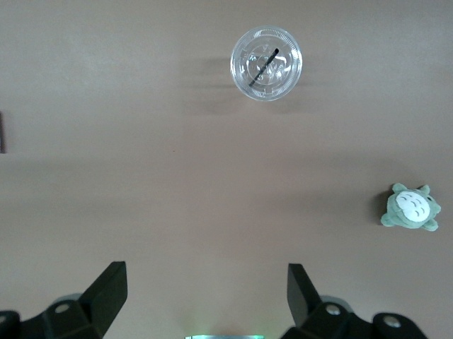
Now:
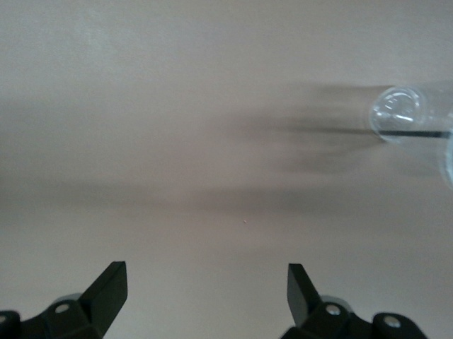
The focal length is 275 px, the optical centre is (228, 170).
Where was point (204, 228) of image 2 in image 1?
[150, 157]
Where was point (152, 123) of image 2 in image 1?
[111, 91]
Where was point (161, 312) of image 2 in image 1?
[129, 222]
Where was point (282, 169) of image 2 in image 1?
[193, 113]
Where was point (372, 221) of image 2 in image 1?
[258, 146]
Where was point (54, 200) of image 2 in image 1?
[57, 144]
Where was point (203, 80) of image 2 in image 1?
[138, 62]
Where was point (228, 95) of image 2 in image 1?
[154, 70]
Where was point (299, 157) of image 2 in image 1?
[202, 105]
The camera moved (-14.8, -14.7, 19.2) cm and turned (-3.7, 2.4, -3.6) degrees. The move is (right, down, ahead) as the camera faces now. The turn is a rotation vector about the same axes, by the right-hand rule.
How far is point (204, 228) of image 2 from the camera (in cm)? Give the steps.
Same point in image 1: (150, 157)
Lens distortion: small
Corrected for the turn = (150, 157) rotated by (3.7, -2.4, 3.6) degrees = (138, 134)
Disparity in y = 134 - 228 = -94 px
Pixels from centre = 134 - 170 = -36 px
Depth = (focal length × move down - pixels from centre × move ahead) / disparity = (275 × (-14.7) - (-36) × 19.2) / (-94) = (-4042.5 - (-691.2)) / (-94) = -3351.3 / (-94) = 35.7 cm
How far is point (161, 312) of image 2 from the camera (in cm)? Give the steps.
Same point in image 1: (129, 222)
Lens distortion: small
Corrected for the turn = (129, 222) rotated by (3.7, -2.4, 3.6) degrees = (114, 198)
Disparity in y = 198 - 312 = -114 px
Pixels from centre = 198 - 170 = 28 px
Depth = (focal length × move down - pixels from centre × move ahead) / disparity = (275 × (-14.7) - 28 × 19.2) / (-114) = (-4042.5 - 537.6) / (-114) = -4580.1 / (-114) = 40.2 cm
